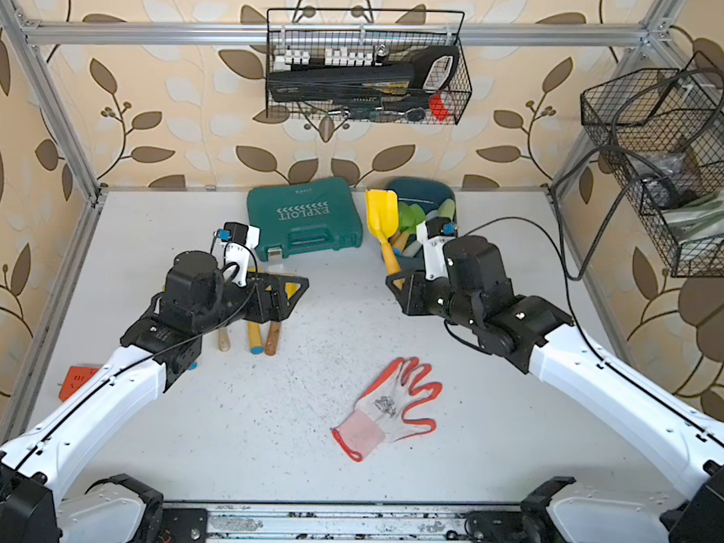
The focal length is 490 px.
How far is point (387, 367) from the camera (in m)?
0.929
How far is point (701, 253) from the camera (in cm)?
65.4
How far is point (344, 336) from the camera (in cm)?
97.9
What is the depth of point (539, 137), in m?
1.142
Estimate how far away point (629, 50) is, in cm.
95.4
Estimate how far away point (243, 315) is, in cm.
70.6
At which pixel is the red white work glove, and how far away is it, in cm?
(377, 419), 86.1 cm
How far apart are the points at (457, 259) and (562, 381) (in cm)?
17.6
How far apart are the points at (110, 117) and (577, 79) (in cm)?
100.8
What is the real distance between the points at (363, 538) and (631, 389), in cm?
48.1
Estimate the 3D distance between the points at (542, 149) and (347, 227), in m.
0.517
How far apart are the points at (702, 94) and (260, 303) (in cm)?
77.9
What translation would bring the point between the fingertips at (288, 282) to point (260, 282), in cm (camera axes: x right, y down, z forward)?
-3.9, -1.0, -9.9
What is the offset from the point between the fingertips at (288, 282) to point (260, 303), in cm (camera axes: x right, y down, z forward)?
-3.9, 2.0, -10.1
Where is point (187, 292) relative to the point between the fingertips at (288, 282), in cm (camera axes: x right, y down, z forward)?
-12.2, -0.6, -18.9
